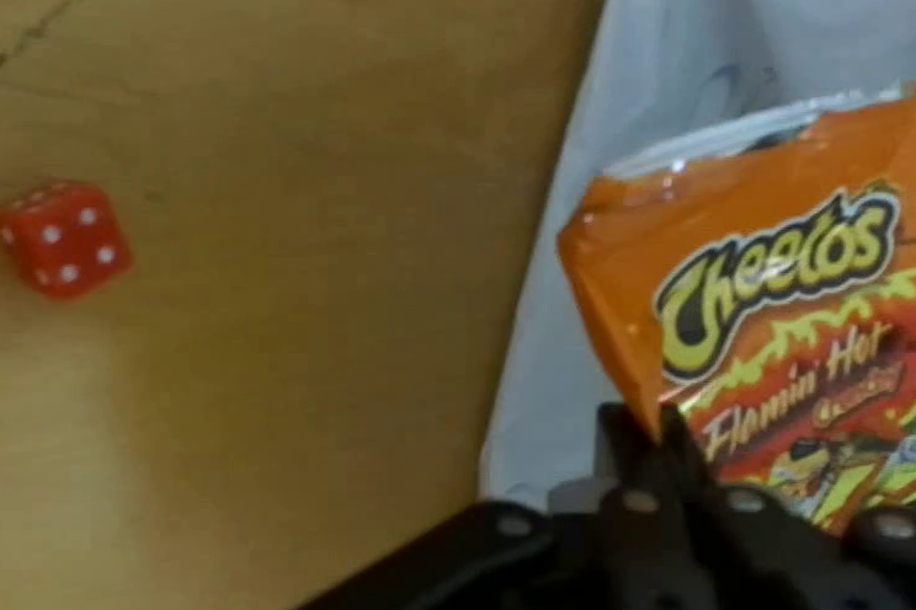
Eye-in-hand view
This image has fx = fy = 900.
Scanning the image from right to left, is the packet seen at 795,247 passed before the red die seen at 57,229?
yes

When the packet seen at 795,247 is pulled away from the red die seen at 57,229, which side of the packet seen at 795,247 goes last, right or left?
left

